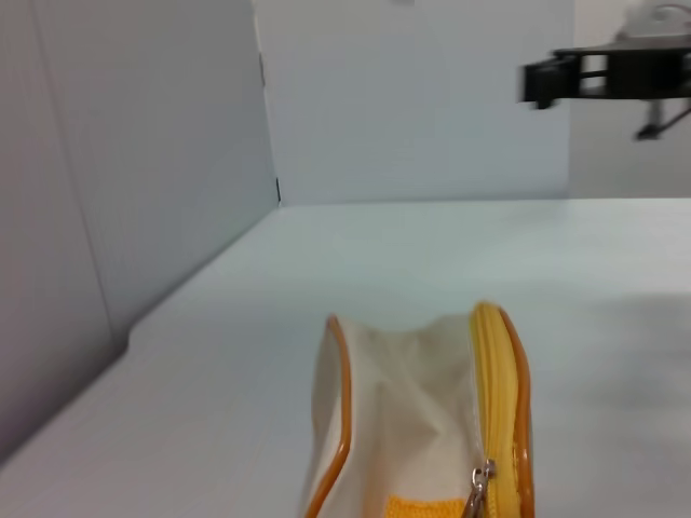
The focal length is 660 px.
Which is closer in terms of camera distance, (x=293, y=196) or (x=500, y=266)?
(x=500, y=266)

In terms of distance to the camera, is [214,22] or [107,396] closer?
[107,396]

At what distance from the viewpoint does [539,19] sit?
0.827 metres

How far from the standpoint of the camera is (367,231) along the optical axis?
83.8 centimetres

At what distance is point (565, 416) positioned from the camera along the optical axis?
1.451ft

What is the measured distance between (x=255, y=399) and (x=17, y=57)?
1.029 ft

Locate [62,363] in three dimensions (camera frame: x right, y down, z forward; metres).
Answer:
(-0.229, 0.084, 0.550)

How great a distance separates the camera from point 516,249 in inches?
28.55

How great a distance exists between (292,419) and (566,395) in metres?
0.194

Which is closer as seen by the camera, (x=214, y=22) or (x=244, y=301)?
(x=244, y=301)

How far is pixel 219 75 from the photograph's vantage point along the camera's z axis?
810mm

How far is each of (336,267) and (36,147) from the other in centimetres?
33.2

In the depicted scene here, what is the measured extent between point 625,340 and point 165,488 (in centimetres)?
36.1

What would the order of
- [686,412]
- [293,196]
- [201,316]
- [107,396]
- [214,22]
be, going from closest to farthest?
[686,412]
[107,396]
[201,316]
[214,22]
[293,196]

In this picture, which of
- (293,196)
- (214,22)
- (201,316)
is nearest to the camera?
(201,316)

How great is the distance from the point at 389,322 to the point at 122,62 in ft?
1.146

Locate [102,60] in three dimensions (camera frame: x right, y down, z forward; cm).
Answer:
(-21.1, -18.0, 59.3)

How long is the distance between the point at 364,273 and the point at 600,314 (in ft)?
0.800

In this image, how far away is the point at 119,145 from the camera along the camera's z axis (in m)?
0.622

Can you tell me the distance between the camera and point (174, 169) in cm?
71.5

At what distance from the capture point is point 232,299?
68.2 centimetres

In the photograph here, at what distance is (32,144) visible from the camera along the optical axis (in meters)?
0.515

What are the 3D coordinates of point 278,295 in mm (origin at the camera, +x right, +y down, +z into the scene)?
(-63, 34, 681)
